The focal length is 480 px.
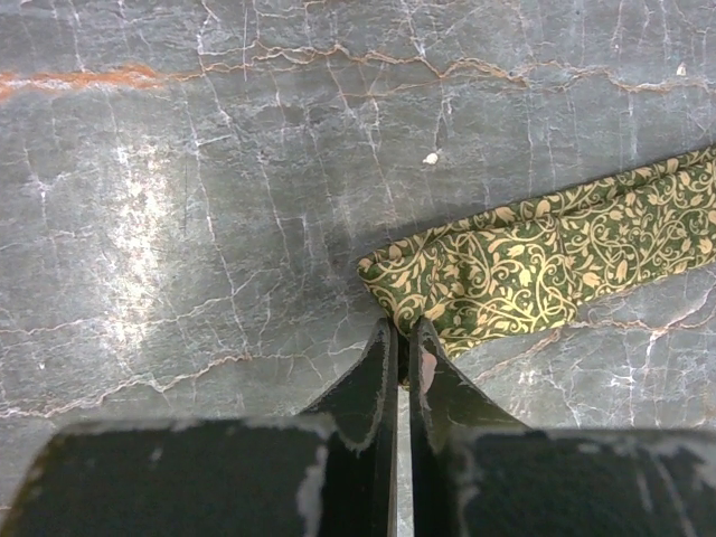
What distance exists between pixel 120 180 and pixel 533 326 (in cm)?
13.0

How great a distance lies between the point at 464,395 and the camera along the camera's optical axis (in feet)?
0.279

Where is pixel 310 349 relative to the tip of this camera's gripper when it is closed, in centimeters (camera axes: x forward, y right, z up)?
(0.9, -2.9, -0.7)

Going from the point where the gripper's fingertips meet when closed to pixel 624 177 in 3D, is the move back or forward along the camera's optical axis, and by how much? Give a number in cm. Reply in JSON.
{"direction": "forward", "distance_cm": 1.9}

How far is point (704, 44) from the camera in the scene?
0.169 metres

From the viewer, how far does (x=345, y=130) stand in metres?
0.147

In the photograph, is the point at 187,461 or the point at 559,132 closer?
the point at 187,461

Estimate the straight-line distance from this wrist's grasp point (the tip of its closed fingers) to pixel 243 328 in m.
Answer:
0.049

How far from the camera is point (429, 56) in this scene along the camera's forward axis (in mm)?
148

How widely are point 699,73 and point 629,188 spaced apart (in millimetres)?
55

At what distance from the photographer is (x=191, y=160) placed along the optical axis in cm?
14.0

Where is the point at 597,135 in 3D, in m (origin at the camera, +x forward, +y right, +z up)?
(0.166, 0.087, 0.048)

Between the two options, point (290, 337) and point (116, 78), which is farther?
point (290, 337)

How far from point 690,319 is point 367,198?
0.495 ft

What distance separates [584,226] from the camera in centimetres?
15.8

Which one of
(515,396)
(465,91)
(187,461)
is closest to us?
(187,461)

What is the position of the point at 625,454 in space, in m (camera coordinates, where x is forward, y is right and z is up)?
(0.031, 0.018, -0.013)

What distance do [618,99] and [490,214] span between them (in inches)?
2.60

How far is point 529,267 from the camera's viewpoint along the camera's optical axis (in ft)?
0.498

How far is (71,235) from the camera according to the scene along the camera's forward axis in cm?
13.7

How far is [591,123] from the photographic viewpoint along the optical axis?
16.5cm

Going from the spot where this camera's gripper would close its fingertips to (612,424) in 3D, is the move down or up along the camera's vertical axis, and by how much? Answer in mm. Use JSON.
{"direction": "down", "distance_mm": 47}

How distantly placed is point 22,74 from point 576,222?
0.163 meters

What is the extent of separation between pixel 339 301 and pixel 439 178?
5.1 cm

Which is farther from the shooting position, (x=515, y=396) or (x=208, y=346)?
(x=515, y=396)

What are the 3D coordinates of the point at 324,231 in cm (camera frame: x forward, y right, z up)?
(15.1, -1.0, 1.2)

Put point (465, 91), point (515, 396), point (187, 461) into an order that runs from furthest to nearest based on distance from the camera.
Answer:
point (515, 396) > point (465, 91) > point (187, 461)
